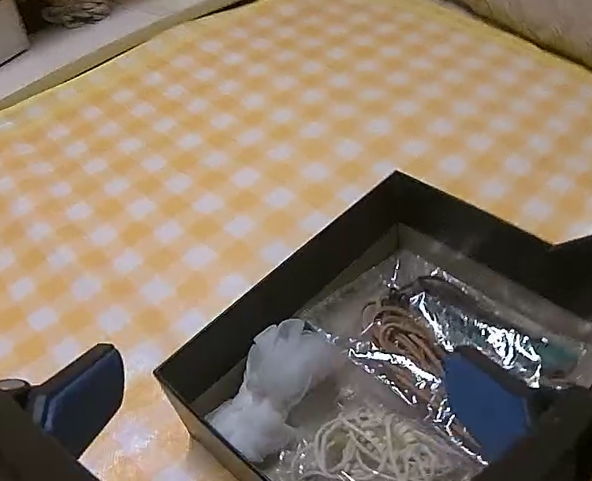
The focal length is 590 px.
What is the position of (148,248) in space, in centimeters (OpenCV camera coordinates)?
(-11.0, 0.7, 43.0)

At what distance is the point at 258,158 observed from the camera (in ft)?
1.612

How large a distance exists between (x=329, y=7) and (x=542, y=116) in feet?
1.018

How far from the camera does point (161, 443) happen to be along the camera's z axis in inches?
12.83

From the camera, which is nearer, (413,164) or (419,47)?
(413,164)

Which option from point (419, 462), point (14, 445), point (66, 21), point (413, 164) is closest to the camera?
point (14, 445)

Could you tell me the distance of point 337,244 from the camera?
35.9 cm

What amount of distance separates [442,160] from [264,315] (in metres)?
0.223

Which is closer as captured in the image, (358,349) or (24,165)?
(358,349)

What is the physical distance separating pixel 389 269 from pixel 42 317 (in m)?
0.246

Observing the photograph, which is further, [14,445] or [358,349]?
[358,349]

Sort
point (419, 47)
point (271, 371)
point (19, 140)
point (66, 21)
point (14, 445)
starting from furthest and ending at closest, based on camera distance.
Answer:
point (66, 21) → point (419, 47) → point (19, 140) → point (271, 371) → point (14, 445)

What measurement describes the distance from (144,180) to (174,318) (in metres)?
0.150

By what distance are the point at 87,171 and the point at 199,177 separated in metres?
0.108

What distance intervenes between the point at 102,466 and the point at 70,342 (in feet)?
0.315

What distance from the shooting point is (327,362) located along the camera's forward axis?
0.317 m

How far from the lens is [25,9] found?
0.692 metres

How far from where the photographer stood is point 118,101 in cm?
57.1

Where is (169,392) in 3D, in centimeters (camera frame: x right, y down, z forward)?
(-6.2, 7.6, 28.1)

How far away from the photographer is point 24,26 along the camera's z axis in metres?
0.690

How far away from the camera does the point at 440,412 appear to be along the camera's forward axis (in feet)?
0.964

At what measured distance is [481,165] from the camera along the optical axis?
0.462 meters

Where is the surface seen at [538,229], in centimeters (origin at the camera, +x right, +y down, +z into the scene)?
(17.8, -0.7, 40.7)
